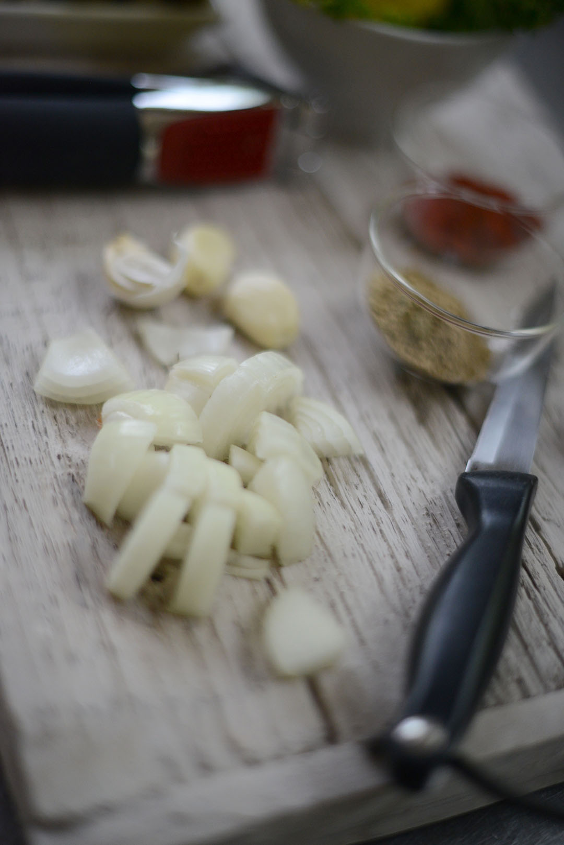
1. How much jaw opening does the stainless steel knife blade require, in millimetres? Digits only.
17
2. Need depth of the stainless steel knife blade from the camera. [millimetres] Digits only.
376
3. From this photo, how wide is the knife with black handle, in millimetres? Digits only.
21
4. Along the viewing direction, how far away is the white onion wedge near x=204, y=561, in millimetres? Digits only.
303
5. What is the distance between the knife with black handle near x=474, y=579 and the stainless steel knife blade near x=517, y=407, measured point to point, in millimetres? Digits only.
99
